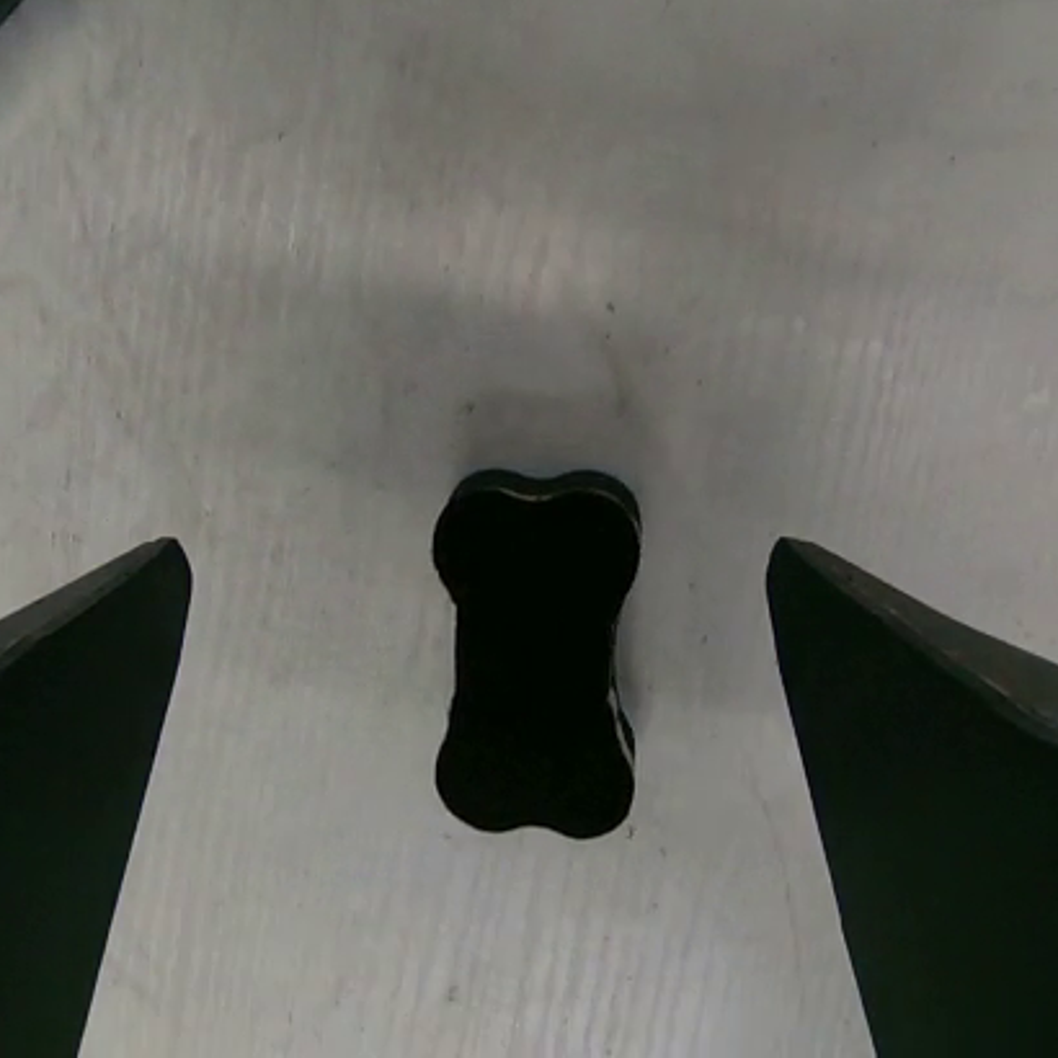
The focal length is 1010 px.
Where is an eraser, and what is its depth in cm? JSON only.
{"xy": [538, 648], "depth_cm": 19.4}
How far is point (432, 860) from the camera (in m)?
0.230
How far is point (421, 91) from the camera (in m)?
0.201
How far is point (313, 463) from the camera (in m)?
0.217
